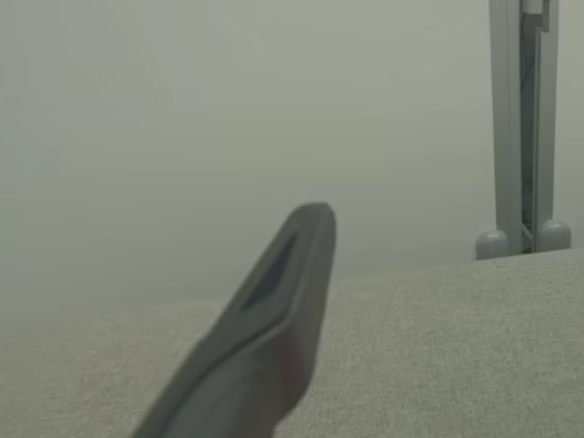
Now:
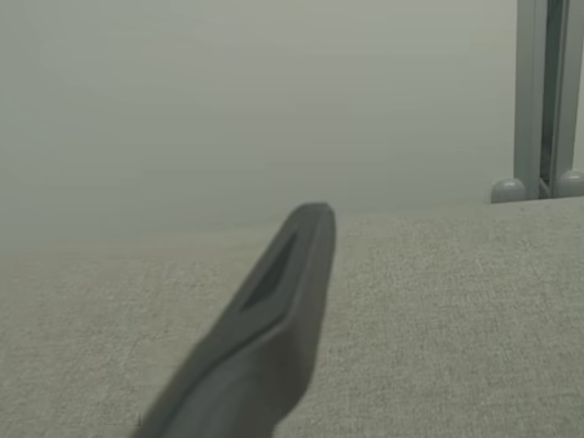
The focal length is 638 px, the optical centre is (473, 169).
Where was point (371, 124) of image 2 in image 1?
[358, 184]
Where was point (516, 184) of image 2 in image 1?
[499, 235]
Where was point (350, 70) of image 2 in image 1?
[337, 134]
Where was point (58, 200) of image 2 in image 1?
[59, 268]
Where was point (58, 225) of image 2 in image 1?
[59, 292]
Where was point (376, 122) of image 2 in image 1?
[363, 181]
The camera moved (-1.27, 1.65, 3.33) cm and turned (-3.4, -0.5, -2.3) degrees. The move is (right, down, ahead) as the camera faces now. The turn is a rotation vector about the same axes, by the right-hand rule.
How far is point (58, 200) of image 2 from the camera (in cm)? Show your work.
In image 1: (59, 268)
Lens distortion: too large to triangulate
Estimated depth ≈ 66.6 cm
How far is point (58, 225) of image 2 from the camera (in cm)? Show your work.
In image 1: (59, 292)
Lens distortion: too large to triangulate
Estimated depth ≈ 67.6 cm
